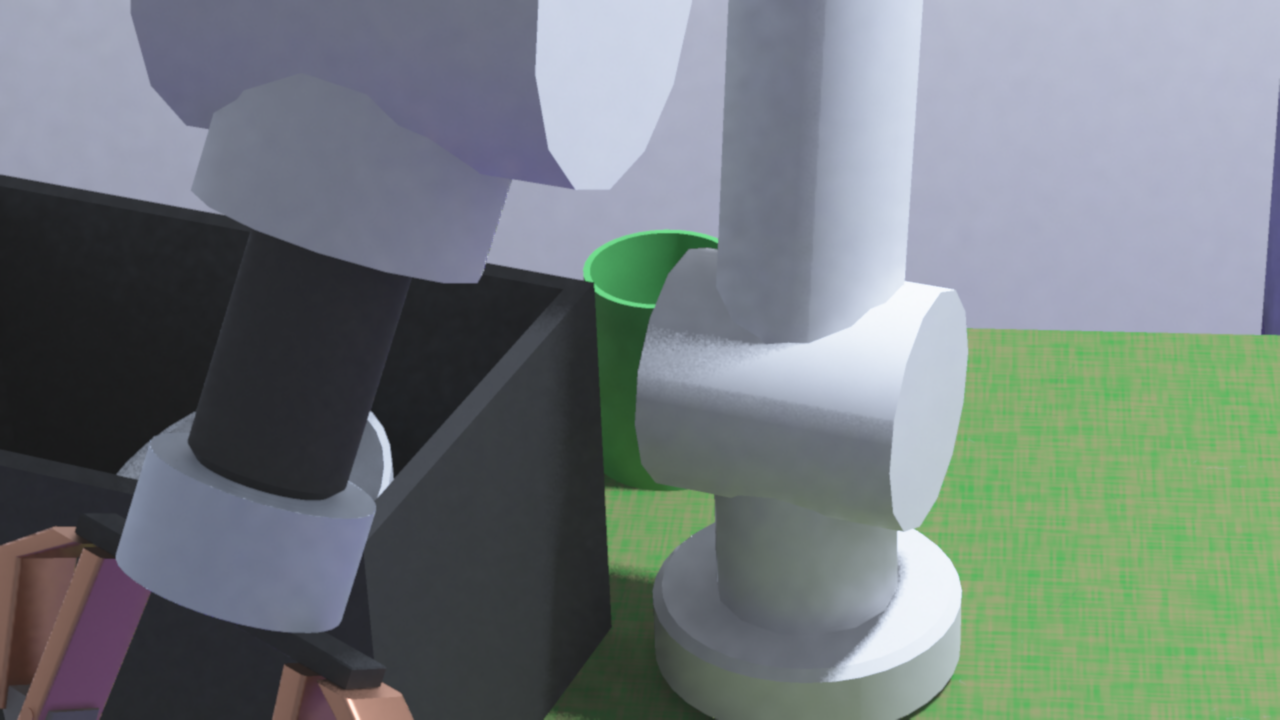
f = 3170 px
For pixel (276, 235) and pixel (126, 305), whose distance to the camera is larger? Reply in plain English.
My answer is pixel (126, 305).

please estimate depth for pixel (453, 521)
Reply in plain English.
About 1.19 meters from the camera.

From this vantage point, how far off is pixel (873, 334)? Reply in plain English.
1.22 meters.

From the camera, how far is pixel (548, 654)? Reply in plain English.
Pixel (548, 654) sits about 1.30 meters away.

